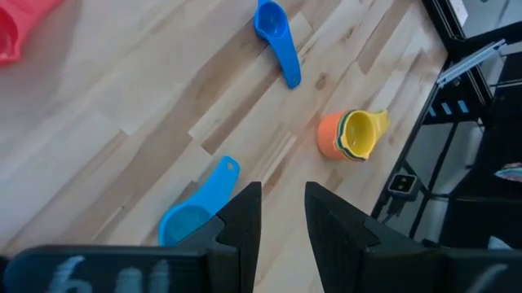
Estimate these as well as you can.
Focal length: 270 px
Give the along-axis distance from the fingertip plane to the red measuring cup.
Approximately 164 millimeters

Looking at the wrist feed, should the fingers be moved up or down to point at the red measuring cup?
Up

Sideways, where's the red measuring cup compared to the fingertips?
Left 225 millimeters

